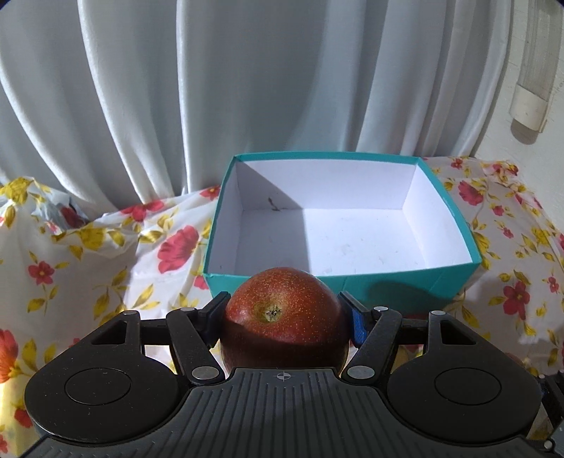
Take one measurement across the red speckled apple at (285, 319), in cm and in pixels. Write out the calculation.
Real size ≈ 5.6 cm
Edges: (222, 318), (349, 320)
Apparent size = √((349 − 222)² + (320 − 318)²) = 127 px
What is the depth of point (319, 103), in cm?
42.6
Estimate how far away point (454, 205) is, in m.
0.277
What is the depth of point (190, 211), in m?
0.413
